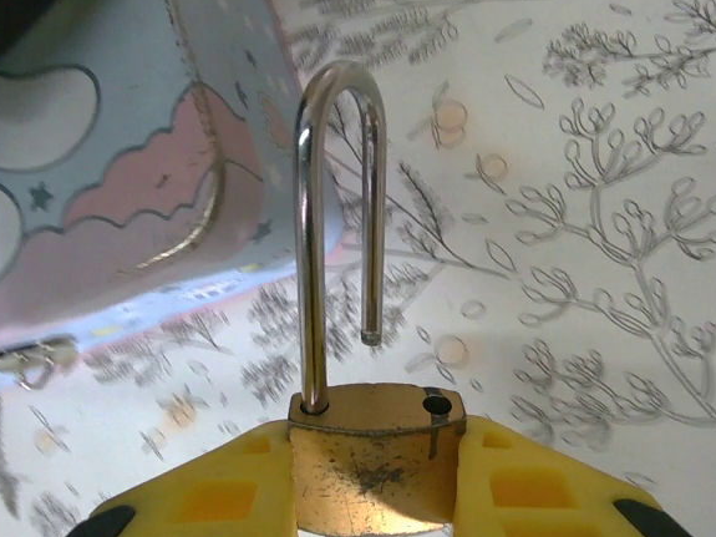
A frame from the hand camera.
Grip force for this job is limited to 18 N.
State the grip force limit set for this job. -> The grip force limit is 18 N.
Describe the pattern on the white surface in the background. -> It has grey line drawings of branching plants and leaves, with a few pale orange spots.
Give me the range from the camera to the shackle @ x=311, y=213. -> 7.6 centimetres
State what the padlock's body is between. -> The padlock's body is between the two yellow gripper fingers.
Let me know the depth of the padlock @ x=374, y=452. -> 8.0 centimetres
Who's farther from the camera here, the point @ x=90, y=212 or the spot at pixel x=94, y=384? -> the spot at pixel x=94, y=384
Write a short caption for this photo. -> A gripper with yellow fingers holds an open brass padlock above a botanical-print surface.
